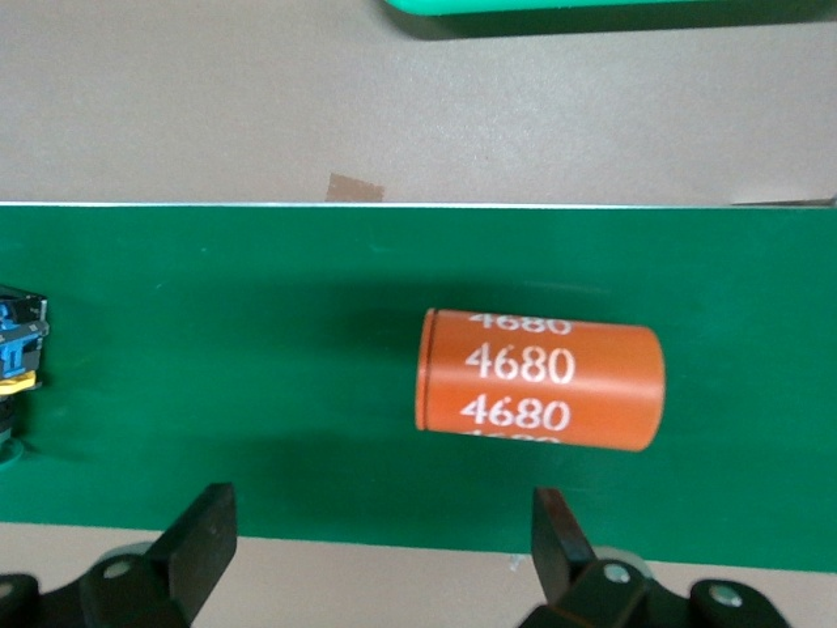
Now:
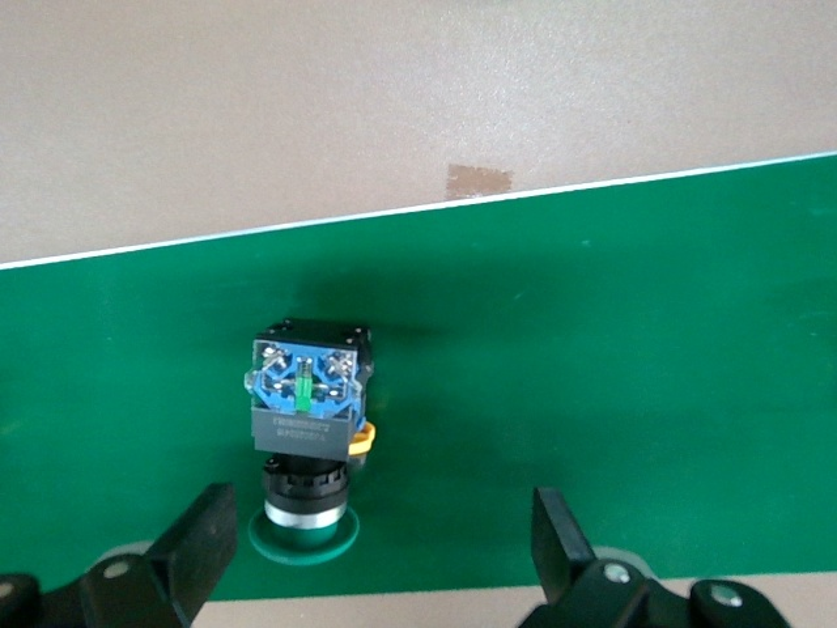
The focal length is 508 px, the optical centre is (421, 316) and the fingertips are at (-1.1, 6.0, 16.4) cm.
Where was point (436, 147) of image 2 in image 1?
[321, 156]
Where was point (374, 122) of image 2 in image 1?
[271, 127]
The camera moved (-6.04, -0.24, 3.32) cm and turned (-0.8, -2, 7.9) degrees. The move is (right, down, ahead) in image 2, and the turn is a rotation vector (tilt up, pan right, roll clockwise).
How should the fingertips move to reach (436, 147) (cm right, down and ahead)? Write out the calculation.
In image 1: (321, 156)
Lens distortion: small
With the camera's turn undone = (321, 156) rotated by (0.8, 2, -7.9) degrees = (317, 163)
Disparity in x = 317 - 436 = -119 px
Pixels from centre = 317 - 421 = -104 px
Depth = (focal length * move right - pixels from centre * move ahead) / disparity = (508 * (-6.04) - (-104) * 3.32) / (-119) = (-3068.32 - (-345.28)) / (-119) = -2723.04 / (-119) = 22.9 cm
Right of the camera = (x - centre x) * depth / focal length = (436 - 421) * 22.9 / 508 = 0.7 cm
Down from the camera = (y - centre y) * depth / focal length = (147 - 316) * 22.9 / 508 = -7.6 cm
From the fingertips = (right, down, depth) - fingertips = (0.7, -7.6, 22.9) - (-1.1, 6.0, 16.4) = (1.8, -13.6, 6.5) cm
Between the fingers? no
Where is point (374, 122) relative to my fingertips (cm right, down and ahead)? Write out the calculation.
In image 1: (271, 127)
Lens distortion: small
With the camera's turn undone = (271, 127) rotated by (0.8, 2, -7.9) degrees = (265, 142)
Disparity in x = 265 - 374 = -109 px
Pixels from centre = 265 - 421 = -156 px
Depth = (focal length * move right - pixels from centre * move ahead) / disparity = (508 * (-6.04) - (-156) * 3.32) / (-109) = (-3068.32 - (-517.92)) / (-109) = -2550.4 / (-109) = 23.4 cm
Right of the camera = (x - centre x) * depth / focal length = (374 - 421) * 23.4 / 508 = -2.2 cm
Down from the camera = (y - centre y) * depth / focal length = (122 - 316) * 23.4 / 508 = -8.9 cm
From the fingertips = (right, down, depth) - fingertips = (-2.2, -8.9, 23.4) - (-1.1, 6.0, 16.4) = (-1.1, -14.9, 7.0) cm
Between the fingers? no
